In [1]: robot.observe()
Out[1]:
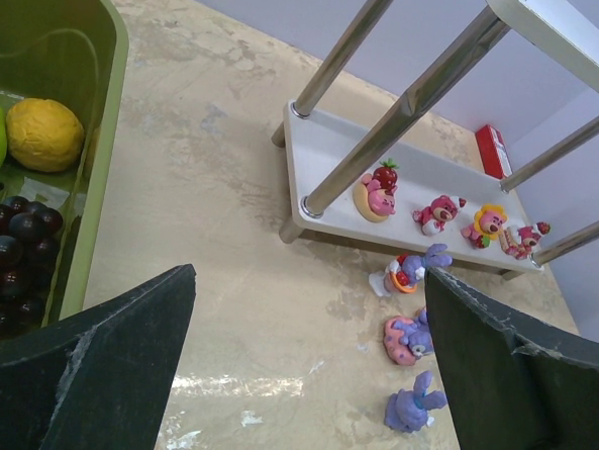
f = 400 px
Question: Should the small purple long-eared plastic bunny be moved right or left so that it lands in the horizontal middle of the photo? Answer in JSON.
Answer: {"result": "left"}

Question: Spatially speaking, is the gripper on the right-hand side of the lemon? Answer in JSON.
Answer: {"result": true}

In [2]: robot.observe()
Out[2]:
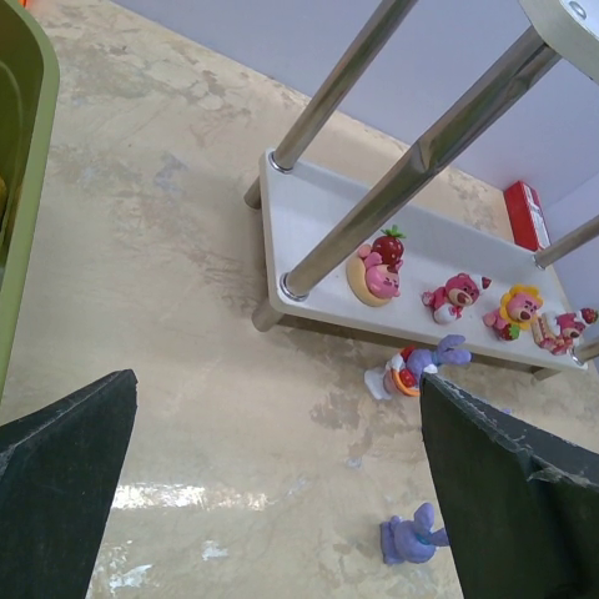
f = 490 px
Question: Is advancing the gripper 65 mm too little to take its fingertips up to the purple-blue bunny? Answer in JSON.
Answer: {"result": false}

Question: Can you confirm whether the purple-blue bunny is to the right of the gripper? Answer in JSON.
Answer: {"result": true}

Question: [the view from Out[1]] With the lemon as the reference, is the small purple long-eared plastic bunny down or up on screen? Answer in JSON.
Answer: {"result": "down"}

